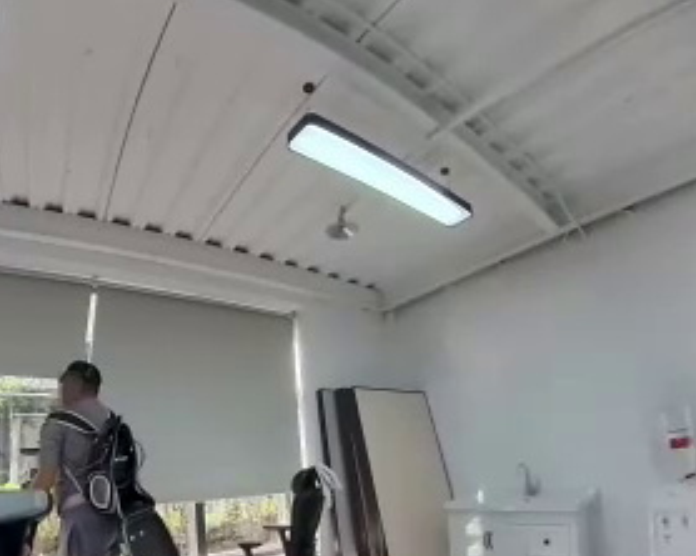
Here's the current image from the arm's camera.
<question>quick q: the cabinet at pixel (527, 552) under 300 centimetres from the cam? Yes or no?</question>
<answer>Yes.</answer>
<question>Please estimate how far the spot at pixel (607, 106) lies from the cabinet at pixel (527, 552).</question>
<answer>281.2 centimetres.</answer>
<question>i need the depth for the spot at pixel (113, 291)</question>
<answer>276.2 centimetres.</answer>
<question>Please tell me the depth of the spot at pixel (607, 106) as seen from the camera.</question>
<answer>197.3 centimetres.</answer>
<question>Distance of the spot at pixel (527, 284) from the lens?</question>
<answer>308.1 centimetres.</answer>
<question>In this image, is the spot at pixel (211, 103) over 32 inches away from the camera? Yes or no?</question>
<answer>Yes.</answer>
